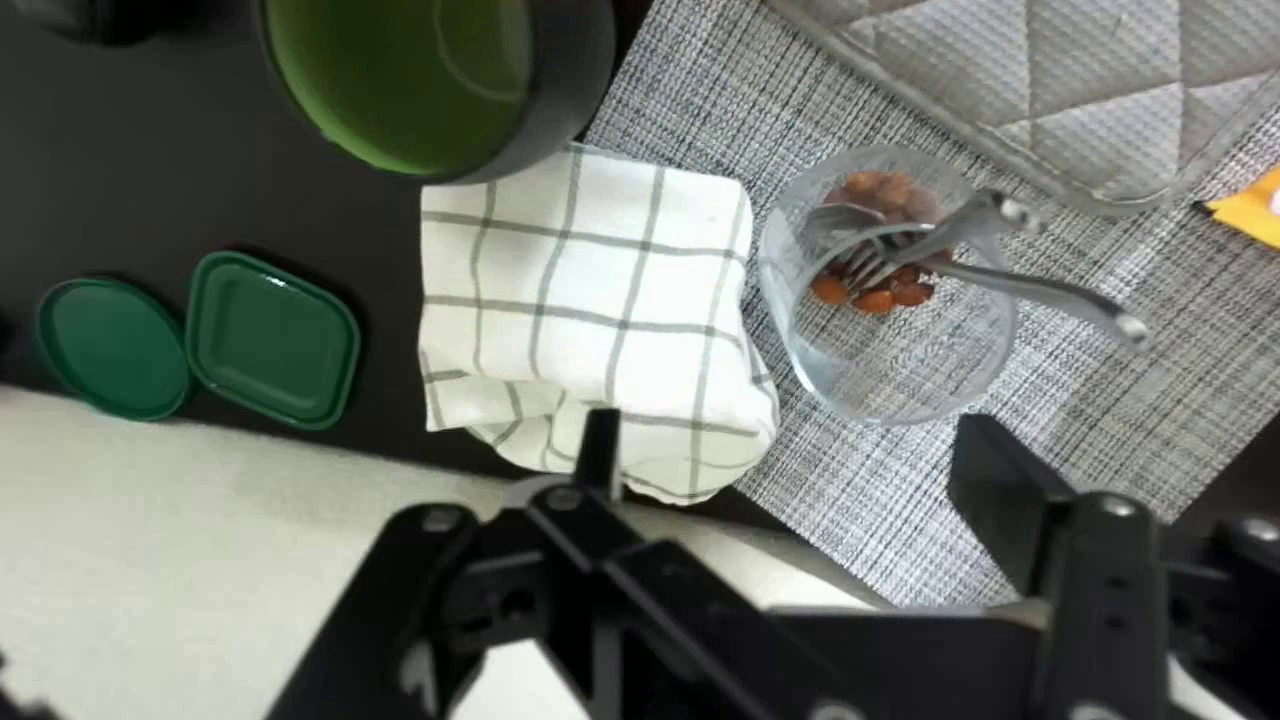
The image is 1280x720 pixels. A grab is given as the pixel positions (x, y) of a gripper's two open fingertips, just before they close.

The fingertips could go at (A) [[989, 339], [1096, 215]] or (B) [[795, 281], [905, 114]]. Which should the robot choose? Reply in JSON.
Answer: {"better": "A", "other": "slips"}

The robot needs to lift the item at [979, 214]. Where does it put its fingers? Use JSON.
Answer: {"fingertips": [[869, 332], [995, 156]]}

